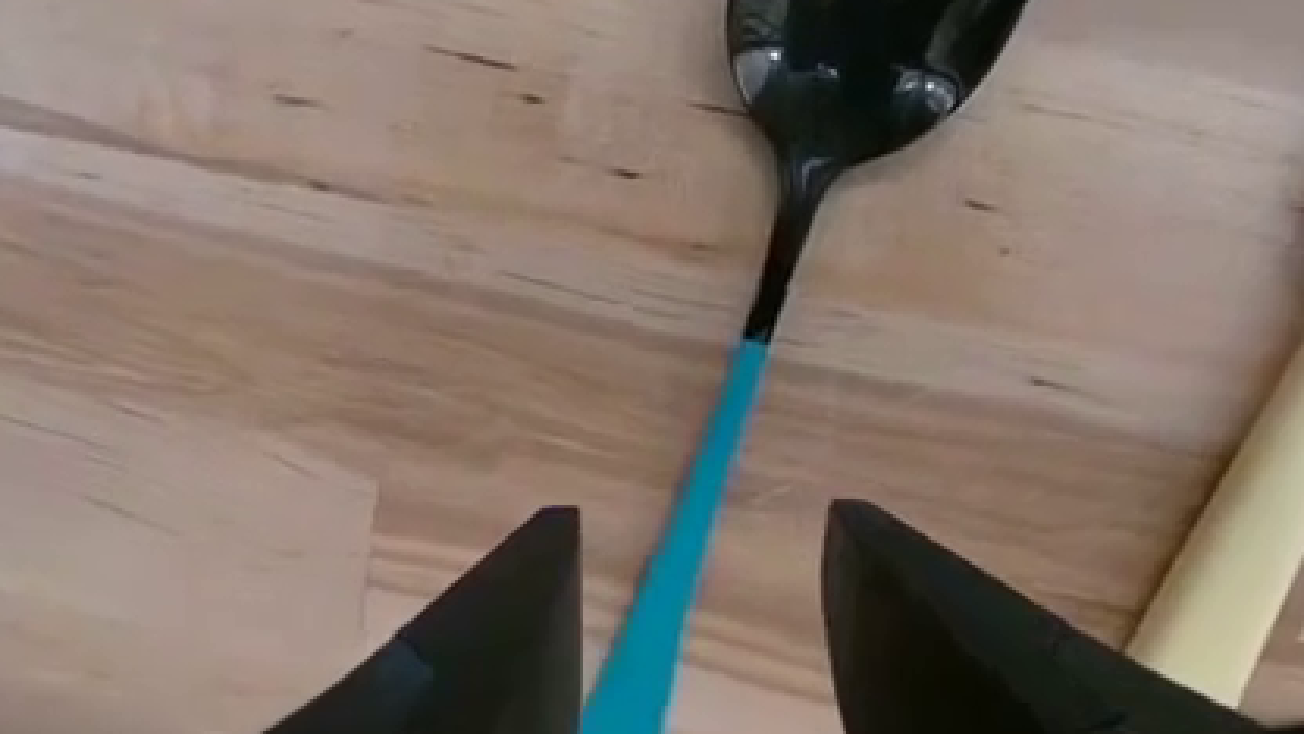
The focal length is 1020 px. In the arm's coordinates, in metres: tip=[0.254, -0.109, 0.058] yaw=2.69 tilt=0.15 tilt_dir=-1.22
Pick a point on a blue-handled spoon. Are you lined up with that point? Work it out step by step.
Blue-handled spoon: at (788, 243)
Where the gripper would land: (704, 377)
Gap right in the picture ~ 0.013 m
Gap up in the picture ~ 0.024 m
Picture right, in the arm's axes = (cos(yaw), sin(yaw)) = (cos(2.69), sin(2.69)) = (-0.900, 0.436)
Picture up, in the arm's axes = (-sin(yaw), cos(yaw)) = (-0.436, -0.900)
Move = gap right * picture right + gap up * picture up = 0.013 * (-0.900, 0.436) + 0.024 * (-0.436, -0.900) = (-0.022, -0.016) m
Target = tip + move = (0.254, -0.109) + (-0.022, -0.016) = (0.232, -0.125) m
Distance to move = sqrt((-0.022)**2 + (-0.016)**2) = 0.027 m
Lined up (within 0.02 m)? 0.027 >= 0.02, so no
